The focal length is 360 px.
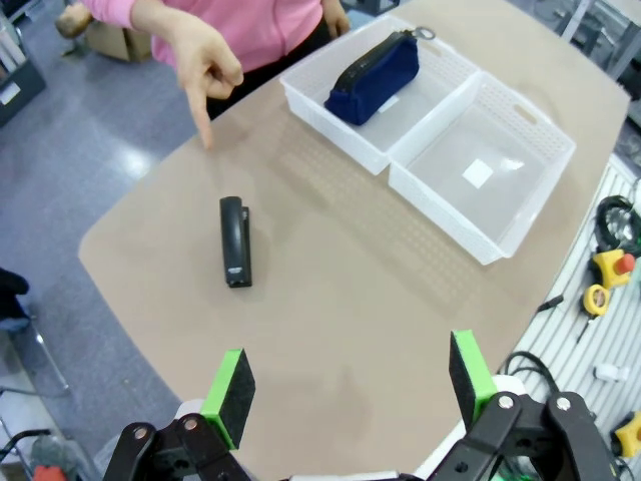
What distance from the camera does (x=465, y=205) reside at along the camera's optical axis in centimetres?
53.6

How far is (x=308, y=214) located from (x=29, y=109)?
255.3 centimetres

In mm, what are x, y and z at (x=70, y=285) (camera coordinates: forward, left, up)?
(1390, 1160, -177)

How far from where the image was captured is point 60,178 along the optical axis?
62.83 inches

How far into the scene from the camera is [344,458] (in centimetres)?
41.3

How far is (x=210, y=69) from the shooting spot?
1.506ft

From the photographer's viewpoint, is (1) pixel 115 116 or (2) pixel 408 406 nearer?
(2) pixel 408 406

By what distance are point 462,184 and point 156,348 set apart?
1.712ft

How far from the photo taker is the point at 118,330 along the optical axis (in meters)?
1.33

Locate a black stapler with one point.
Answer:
(235, 242)

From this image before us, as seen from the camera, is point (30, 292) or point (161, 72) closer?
point (30, 292)

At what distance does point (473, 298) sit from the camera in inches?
19.25

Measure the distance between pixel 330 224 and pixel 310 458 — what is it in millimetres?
323

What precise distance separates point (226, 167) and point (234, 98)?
40.6cm

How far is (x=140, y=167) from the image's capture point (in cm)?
161.2

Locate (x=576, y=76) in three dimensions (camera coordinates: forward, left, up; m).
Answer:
(0.680, -0.636, 0.426)

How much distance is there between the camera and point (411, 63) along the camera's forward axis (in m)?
0.59

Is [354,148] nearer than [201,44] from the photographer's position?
No

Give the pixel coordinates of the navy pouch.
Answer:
[373,79]
